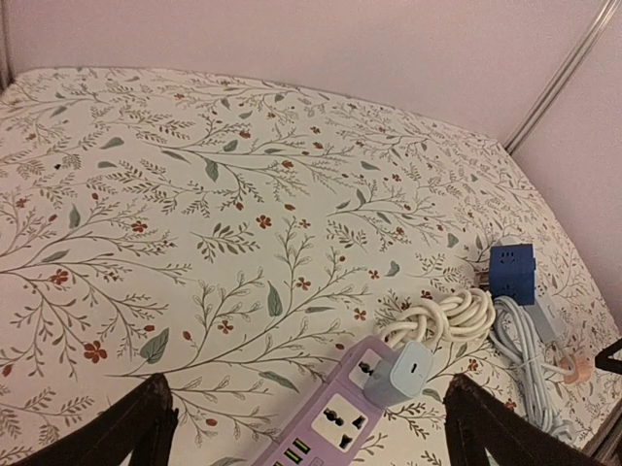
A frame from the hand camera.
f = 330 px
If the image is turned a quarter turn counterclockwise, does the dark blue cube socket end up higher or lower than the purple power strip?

Higher.

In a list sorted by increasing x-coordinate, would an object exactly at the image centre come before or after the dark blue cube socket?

Before.

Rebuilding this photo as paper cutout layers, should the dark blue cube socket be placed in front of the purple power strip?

No.

